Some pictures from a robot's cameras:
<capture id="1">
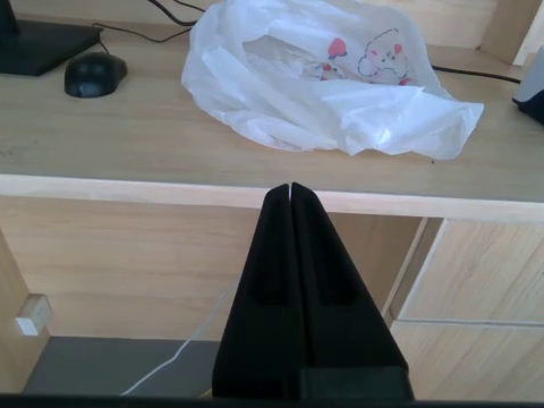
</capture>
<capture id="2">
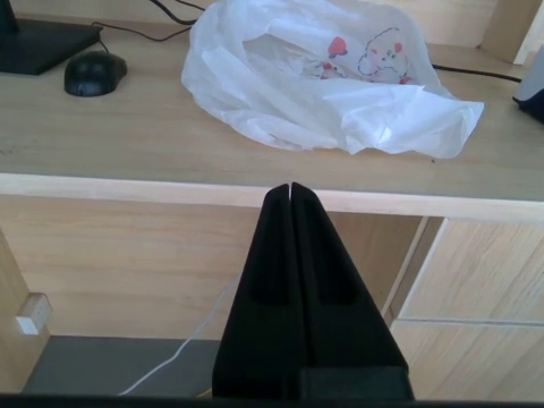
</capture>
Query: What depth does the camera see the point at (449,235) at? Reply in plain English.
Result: Measured from the camera, the point at (449,235) is 0.295 m away.
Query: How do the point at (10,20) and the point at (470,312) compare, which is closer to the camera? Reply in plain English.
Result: Of the two, the point at (10,20) and the point at (470,312), the one nearest the camera is the point at (470,312).
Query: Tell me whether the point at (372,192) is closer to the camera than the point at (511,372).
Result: Yes.
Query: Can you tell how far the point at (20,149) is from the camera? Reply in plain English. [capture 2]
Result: In camera coordinates, the point at (20,149) has a depth of 0.280 m.
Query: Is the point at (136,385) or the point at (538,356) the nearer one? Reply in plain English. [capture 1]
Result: Between the point at (538,356) and the point at (136,385), the nearer to the camera turns out to be the point at (538,356).
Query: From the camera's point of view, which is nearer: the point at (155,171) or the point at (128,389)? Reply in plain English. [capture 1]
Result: From the camera's viewpoint, the closer of the point at (155,171) and the point at (128,389) is the point at (155,171).
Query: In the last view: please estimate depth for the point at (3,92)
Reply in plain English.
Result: The estimated depth of the point at (3,92) from the camera is 0.360 m.
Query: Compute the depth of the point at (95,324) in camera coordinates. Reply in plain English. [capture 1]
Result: The depth of the point at (95,324) is 1.086 m.
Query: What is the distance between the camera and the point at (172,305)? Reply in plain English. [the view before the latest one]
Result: As far as I can tell, the point at (172,305) is 1.042 m from the camera.
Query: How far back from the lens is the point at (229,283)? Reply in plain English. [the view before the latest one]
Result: From the lens, the point at (229,283) is about 0.993 m away.
